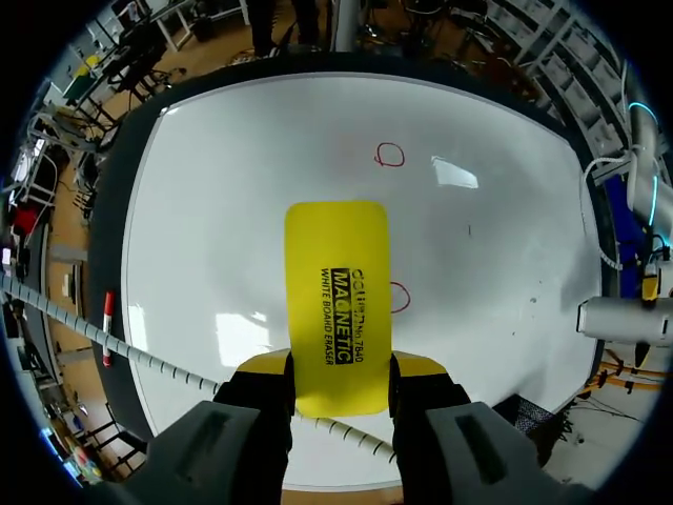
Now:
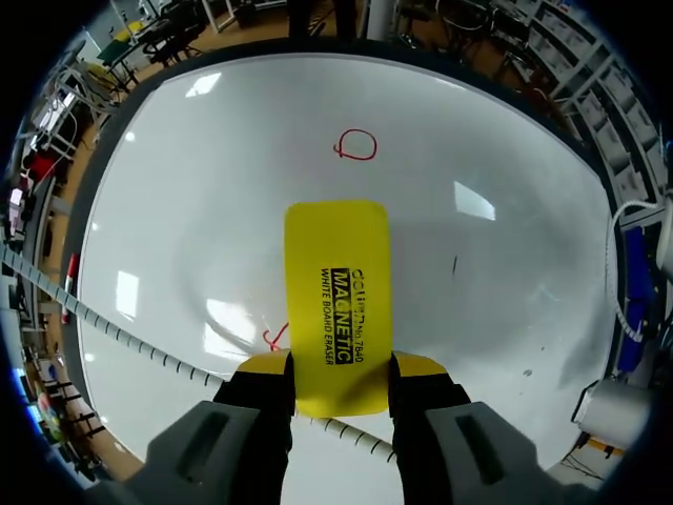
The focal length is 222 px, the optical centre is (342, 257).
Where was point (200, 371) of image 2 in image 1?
hidden
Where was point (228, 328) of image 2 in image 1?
hidden
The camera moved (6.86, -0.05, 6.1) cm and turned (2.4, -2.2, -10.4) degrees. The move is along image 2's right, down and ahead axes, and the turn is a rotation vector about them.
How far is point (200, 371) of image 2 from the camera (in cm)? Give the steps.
Same point in image 1: hidden, so can't triangulate
Depth by eye ≈ 13.3 cm
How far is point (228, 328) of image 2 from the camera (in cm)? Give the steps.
Same point in image 1: hidden, so can't triangulate
Depth by eye ≈ 14.0 cm
